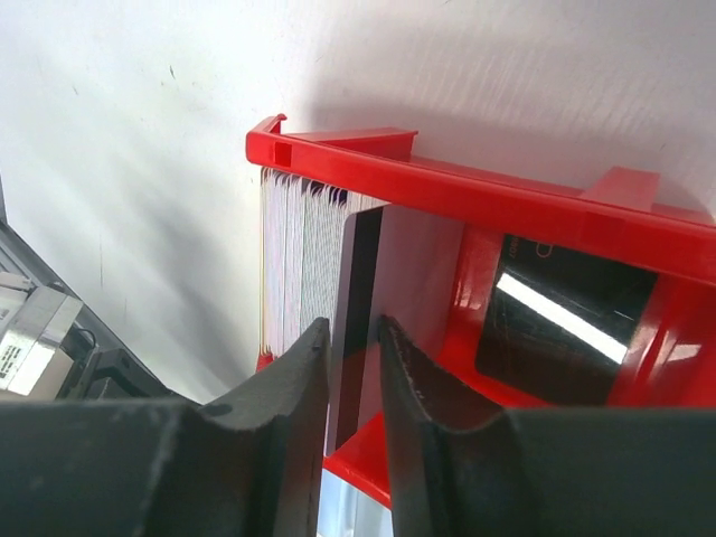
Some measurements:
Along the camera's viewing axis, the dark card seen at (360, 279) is 135 millimeters out.
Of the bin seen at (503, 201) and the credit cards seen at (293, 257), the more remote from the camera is the credit cards.
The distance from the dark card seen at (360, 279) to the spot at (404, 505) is 71 millimeters.
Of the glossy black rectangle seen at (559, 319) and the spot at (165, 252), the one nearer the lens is the glossy black rectangle seen at (559, 319).
